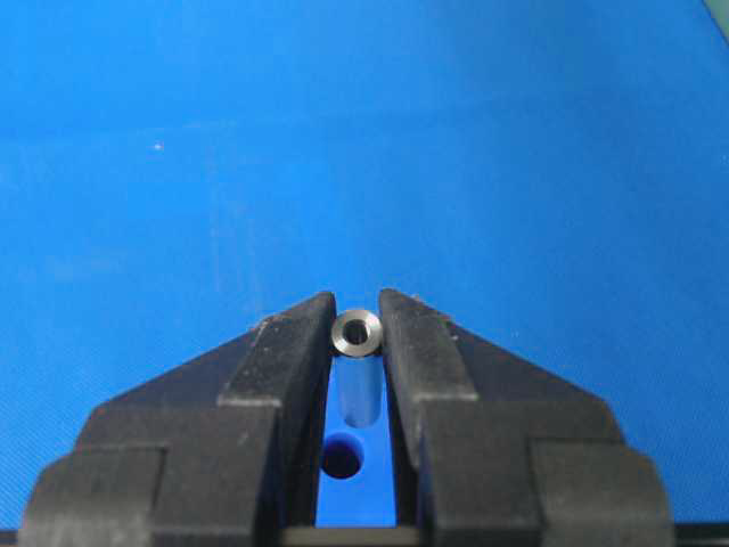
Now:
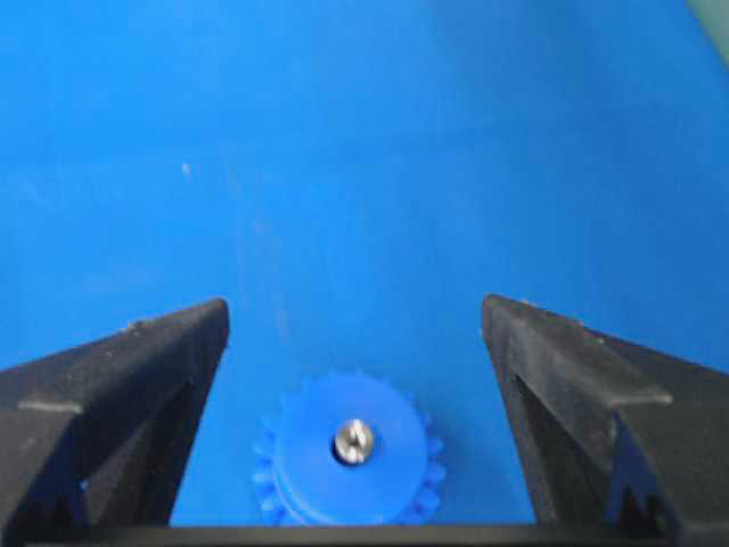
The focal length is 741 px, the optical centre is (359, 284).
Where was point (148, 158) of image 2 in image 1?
[115, 137]
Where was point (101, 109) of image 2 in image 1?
[66, 84]
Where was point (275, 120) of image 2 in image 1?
[249, 96]
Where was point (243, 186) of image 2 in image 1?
[215, 166]
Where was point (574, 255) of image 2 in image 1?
[562, 241]
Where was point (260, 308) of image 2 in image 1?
[231, 296]
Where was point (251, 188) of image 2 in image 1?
[223, 169]
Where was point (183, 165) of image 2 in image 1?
[152, 144]
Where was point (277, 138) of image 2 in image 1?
[252, 116]
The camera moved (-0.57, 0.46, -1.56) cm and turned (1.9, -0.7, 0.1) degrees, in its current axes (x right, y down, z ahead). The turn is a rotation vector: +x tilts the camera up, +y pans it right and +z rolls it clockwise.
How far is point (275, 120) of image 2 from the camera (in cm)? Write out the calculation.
In image 1: (249, 96)
Lens distortion: small
Corrected for the turn = (249, 96) rotated by (-1.9, 0.7, -0.1) degrees = (259, 122)
Parallax in x = 259 - 275 = -16 px
Pixels from centre = 259 - 359 = -100 px
Depth = (focal length · move right - pixels from centre · move ahead) / parallax = (741 · (-0.57) - (-100) · (-1.56)) / (-16) = (-422.37 - 156) / (-16) = -578.37 / (-16) = 36.1 cm
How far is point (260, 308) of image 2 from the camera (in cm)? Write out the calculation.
In image 1: (231, 296)
Lens distortion: small
Corrected for the turn = (231, 296) rotated by (-1.9, 0.7, -0.1) degrees = (240, 321)
Parallax in x = 240 - 260 = -20 px
Pixels from centre = 240 - 359 = -119 px
Depth = (focal length · move right - pixels from centre · move ahead) / parallax = (741 · (-0.57) - (-119) · (-1.56)) / (-20) = (-422.37 - 185.64) / (-20) = -608.01 / (-20) = 30.4 cm
